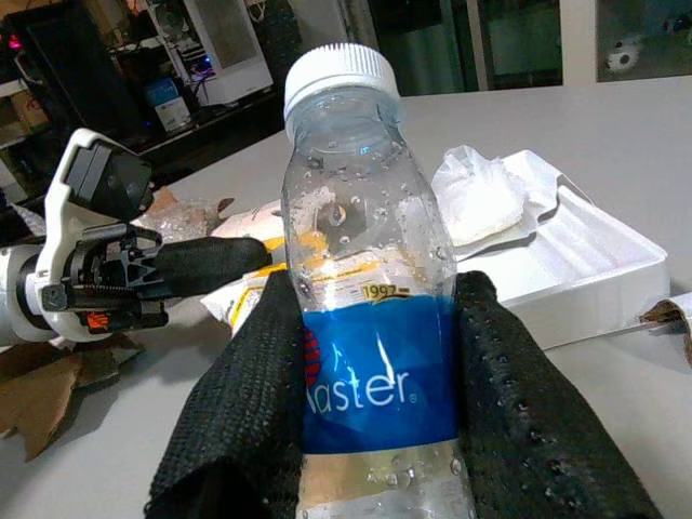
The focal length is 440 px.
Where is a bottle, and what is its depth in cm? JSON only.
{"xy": [369, 248], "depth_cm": 7.9}
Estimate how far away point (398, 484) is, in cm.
7.0
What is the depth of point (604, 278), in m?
0.170
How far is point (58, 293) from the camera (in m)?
0.207
